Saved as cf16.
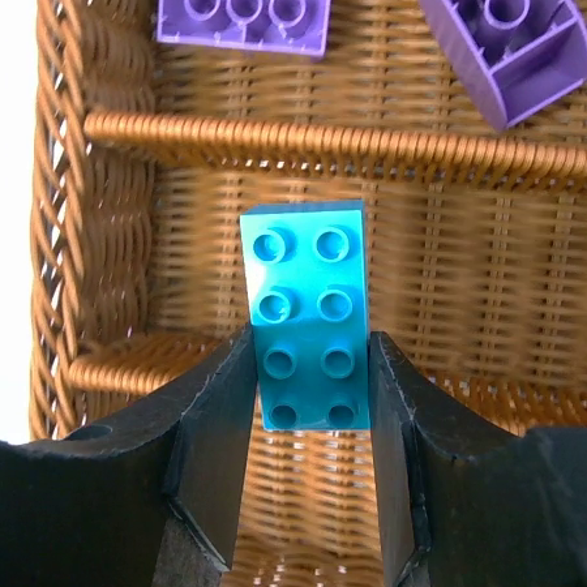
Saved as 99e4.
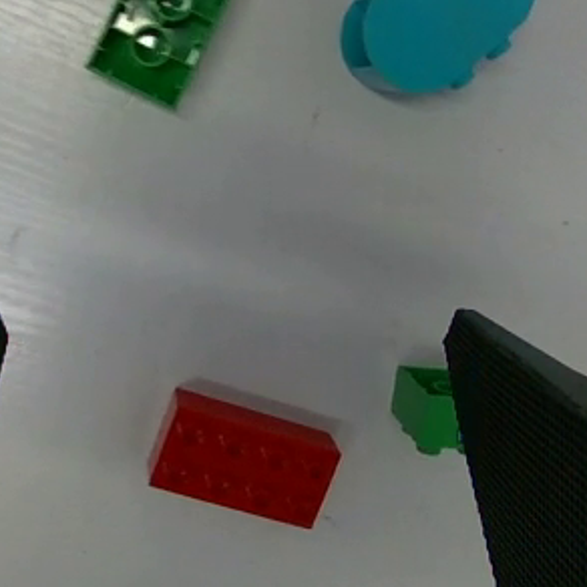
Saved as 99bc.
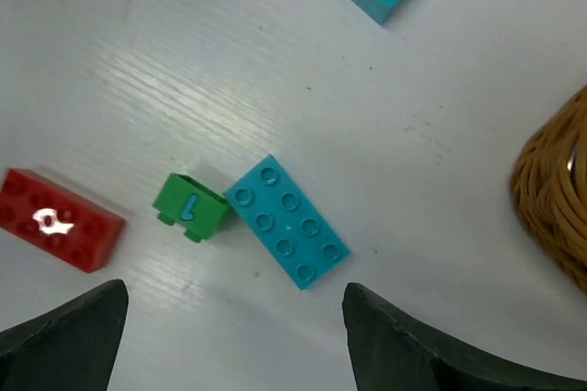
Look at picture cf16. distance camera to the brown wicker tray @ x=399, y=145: 15.5 cm
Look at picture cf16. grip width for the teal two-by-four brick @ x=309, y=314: 3.1 cm
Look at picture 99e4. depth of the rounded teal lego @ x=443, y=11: 24.7 cm
